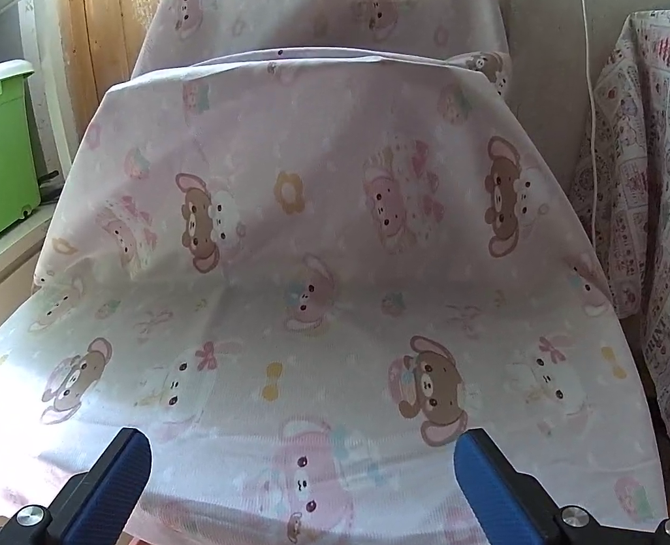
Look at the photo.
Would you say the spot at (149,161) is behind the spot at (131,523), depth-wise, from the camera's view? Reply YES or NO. YES
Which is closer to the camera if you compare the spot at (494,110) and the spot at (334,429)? The spot at (334,429)
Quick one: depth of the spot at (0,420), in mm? 213 mm
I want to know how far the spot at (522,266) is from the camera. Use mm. 329 mm
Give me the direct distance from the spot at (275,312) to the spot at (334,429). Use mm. 130 mm
